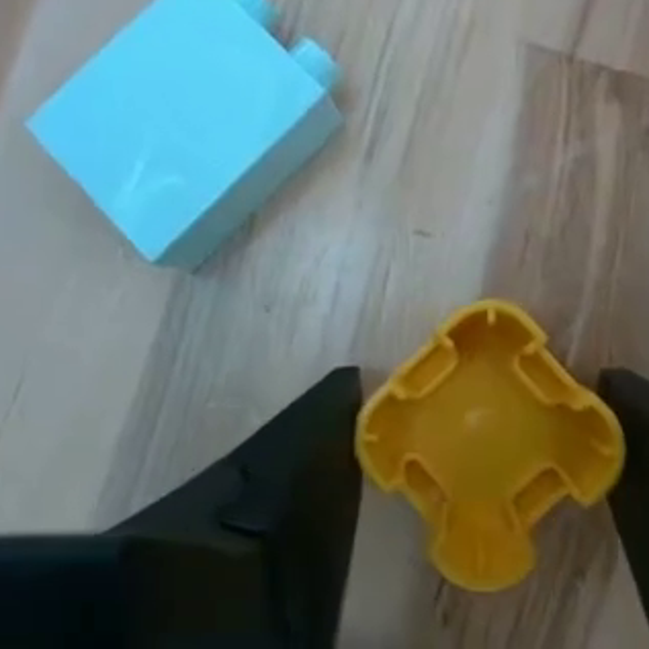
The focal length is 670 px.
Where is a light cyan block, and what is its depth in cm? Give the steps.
Pixel: (191, 115)
Endpoints: (99, 205), (273, 38)
Size in the image = sqrt((273 - 99)^2 + (205 - 38)^2) = 241 px
True size: about 3.8 cm
Depth = focal length * true size / size in the image = 670 * 3.8 / 241 = 10.6 cm
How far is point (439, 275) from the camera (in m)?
0.116
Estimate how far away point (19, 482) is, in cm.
11.8
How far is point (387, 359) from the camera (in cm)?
11.5
